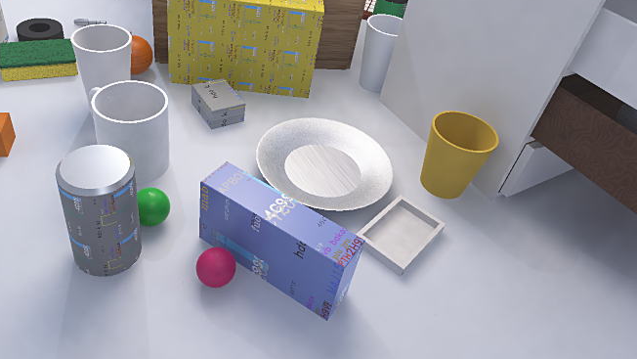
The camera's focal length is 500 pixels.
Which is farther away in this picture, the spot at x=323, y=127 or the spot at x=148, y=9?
It would be the spot at x=148, y=9.

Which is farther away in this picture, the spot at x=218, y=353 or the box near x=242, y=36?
It would be the box near x=242, y=36.

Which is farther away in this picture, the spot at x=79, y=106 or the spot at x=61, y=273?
It would be the spot at x=79, y=106.

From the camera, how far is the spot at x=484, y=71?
Around 63.3 centimetres.

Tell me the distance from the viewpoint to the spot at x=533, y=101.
It's 58.8 centimetres away.

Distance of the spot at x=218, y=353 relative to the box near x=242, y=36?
Close to 43.9 centimetres.

